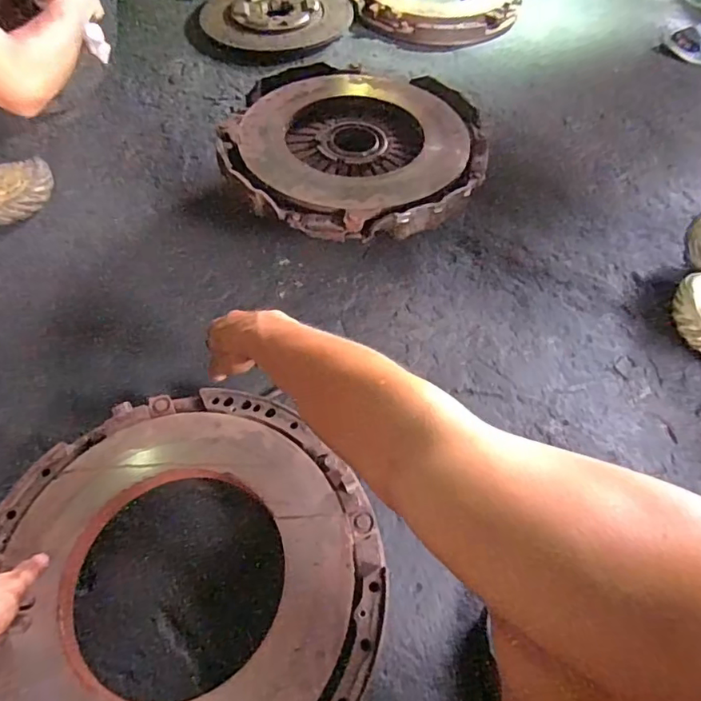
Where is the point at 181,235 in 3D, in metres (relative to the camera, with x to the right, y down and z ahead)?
(-0.305, -0.208, 0.941)

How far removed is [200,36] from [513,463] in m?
1.400

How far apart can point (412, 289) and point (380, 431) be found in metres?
0.593

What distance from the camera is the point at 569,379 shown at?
804mm

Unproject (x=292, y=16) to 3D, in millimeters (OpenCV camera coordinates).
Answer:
(-145, -841, 1301)

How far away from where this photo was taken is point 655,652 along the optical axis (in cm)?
18.8

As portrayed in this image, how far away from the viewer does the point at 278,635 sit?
576 mm

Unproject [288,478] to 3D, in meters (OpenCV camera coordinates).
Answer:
(-0.077, 0.156, 0.654)

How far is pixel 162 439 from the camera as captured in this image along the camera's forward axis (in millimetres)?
684

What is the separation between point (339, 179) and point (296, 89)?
0.253m

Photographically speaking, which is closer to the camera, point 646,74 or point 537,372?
point 537,372

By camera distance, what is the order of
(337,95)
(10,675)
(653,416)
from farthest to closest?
(337,95)
(653,416)
(10,675)

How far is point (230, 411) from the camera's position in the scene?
721 mm

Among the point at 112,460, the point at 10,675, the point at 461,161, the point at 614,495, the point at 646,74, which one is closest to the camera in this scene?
the point at 614,495

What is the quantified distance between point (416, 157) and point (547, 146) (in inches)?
14.49

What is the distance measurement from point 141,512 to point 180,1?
1341mm

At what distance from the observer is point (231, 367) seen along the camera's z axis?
53.3 cm

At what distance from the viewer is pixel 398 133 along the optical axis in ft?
3.048

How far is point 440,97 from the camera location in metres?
0.959

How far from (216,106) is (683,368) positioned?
1.025 meters

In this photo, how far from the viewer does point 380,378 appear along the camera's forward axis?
32.4 centimetres

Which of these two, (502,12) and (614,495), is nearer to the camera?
(614,495)
